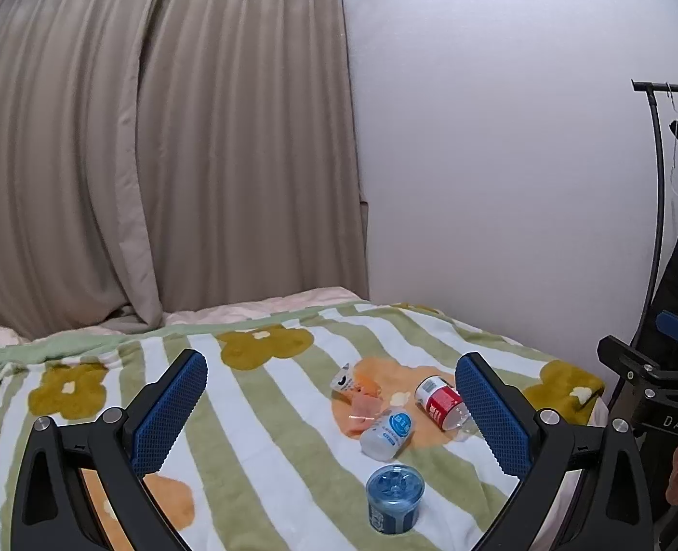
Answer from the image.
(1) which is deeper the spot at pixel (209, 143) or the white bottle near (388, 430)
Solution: The spot at pixel (209, 143).
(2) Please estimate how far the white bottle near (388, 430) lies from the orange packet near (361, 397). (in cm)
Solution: 11 centimeters.
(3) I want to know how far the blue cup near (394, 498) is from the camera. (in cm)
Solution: 25 centimeters.
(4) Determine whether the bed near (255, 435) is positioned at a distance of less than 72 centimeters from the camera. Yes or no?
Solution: Yes.
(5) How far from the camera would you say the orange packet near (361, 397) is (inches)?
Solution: 19 inches.
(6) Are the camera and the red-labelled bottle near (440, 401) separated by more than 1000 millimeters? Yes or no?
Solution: No.
